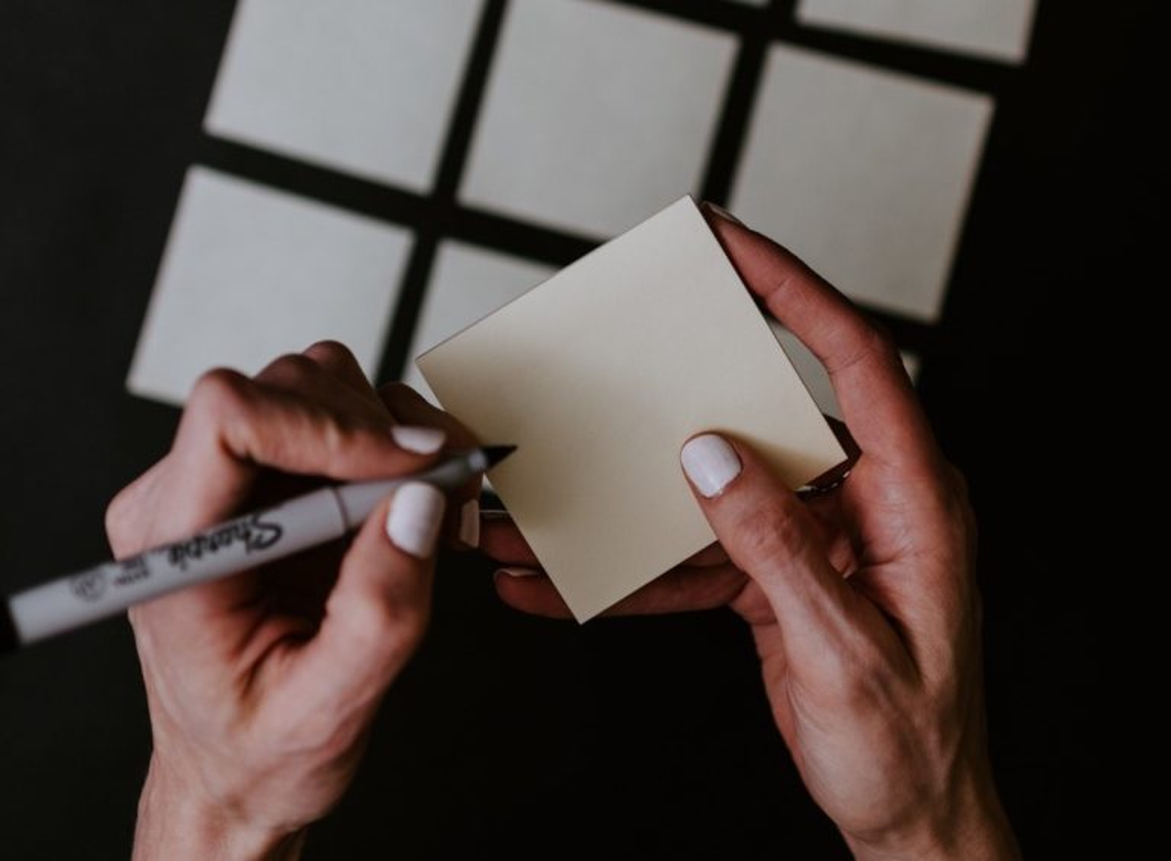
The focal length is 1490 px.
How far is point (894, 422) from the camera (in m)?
0.375
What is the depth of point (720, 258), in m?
0.370
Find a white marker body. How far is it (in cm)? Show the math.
Position in the image: (214, 555)
Opposite edges: (12, 624), (484, 459)
Span in pixels = sqrt((484 - 12)**2 + (624 - 459)**2) = 500 px
Actual span ~ 10.4 cm
Depth = focal length * actual span / span in pixels = 1490 * 10.4 / 500 = 31.0 cm
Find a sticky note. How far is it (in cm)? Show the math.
Position in the image: (625, 403)
Opposite edges: (528, 540), (726, 256)
Span in pixels = sqrt((726 - 528)**2 + (540 - 256)**2) = 346 px
Actual span ~ 8.5 cm
Depth = focal length * actual span / span in pixels = 1490 * 8.5 / 346 = 36.6 cm
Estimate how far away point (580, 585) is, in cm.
37.1
